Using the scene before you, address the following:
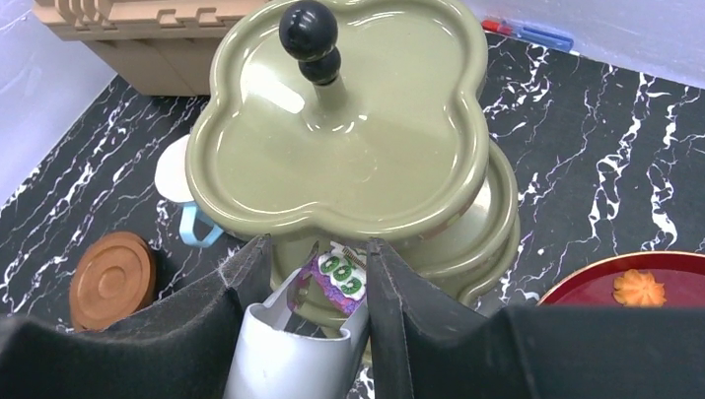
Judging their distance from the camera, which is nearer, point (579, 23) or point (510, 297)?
point (510, 297)

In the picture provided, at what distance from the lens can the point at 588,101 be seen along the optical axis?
50.6 cm

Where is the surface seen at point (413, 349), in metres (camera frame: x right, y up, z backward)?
(0.008, -0.020, -0.058)

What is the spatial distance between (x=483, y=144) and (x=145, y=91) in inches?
22.74

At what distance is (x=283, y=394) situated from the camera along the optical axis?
89 millimetres

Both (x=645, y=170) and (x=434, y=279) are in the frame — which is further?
(x=645, y=170)

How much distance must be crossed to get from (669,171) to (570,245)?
134 mm

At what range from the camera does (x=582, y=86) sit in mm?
516

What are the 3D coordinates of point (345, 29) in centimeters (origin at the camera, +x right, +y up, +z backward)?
(-0.5, 11.8, -29.3)

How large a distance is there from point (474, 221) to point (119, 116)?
0.580 m

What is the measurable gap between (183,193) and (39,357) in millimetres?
420

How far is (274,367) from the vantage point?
3.50 inches

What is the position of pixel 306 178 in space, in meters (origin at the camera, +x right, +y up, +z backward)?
(-0.027, 0.012, -0.252)

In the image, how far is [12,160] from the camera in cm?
65.4

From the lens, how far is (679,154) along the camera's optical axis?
45.9cm

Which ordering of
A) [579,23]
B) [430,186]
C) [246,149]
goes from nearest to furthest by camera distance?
[430,186] < [246,149] < [579,23]

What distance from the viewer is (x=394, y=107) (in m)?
0.260

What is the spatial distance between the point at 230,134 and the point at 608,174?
0.404 m

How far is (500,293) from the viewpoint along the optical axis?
1.437ft

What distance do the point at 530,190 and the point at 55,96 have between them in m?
0.727

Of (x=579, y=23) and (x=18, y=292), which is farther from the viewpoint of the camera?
(x=18, y=292)

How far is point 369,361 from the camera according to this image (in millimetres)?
428

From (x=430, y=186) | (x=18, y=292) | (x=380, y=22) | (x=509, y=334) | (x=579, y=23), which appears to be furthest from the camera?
(x=18, y=292)
